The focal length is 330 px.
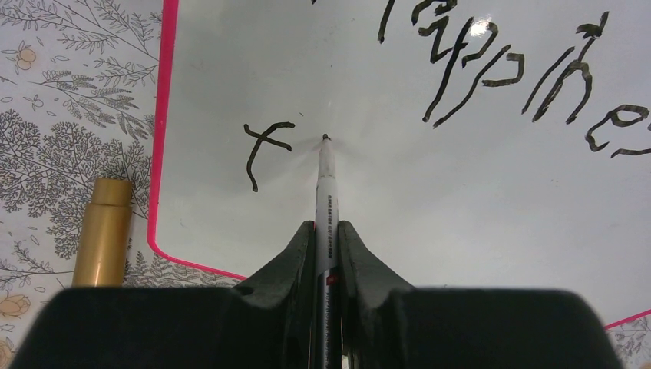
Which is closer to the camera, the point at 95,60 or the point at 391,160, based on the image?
the point at 391,160

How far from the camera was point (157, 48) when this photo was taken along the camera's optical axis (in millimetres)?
281

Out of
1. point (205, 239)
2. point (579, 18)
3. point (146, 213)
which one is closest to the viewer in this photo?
point (579, 18)

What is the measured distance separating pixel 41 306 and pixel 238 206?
0.626ft

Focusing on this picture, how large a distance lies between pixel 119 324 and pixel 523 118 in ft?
0.59

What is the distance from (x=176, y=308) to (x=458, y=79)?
15.1 cm

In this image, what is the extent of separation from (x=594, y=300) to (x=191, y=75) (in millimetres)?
354

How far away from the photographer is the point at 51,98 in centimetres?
25.8

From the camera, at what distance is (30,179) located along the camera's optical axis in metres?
0.26

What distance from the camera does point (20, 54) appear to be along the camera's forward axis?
0.828 ft

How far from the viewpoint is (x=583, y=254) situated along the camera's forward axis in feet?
0.78

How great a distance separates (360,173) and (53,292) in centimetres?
26.4

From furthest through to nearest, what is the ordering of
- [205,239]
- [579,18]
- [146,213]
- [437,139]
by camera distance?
[146,213]
[205,239]
[437,139]
[579,18]

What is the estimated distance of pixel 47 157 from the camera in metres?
0.26

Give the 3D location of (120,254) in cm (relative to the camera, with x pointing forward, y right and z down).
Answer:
(25.6, -16.1, 5.1)

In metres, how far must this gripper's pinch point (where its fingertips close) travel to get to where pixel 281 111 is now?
0.06

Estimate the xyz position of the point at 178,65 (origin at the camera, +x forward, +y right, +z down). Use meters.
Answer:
(0.151, -0.069, -0.056)

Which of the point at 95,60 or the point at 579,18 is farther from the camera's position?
the point at 95,60

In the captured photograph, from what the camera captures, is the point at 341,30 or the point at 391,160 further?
the point at 391,160

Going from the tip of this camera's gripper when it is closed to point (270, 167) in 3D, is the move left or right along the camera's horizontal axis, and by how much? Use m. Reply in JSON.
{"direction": "left", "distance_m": 0.033}

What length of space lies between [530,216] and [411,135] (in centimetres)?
10.5

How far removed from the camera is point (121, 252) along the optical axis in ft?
0.84

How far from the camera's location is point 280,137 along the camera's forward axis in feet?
0.58

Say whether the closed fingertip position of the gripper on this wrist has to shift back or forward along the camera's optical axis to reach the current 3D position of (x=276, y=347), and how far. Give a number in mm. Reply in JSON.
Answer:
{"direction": "back", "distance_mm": 95}

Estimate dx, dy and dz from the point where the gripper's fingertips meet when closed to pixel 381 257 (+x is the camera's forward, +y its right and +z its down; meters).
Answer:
(0.102, 0.041, 0.034)

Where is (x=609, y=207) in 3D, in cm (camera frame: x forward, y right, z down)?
(20.2, 17.3, 1.2)

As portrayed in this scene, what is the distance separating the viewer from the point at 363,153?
7.16 inches
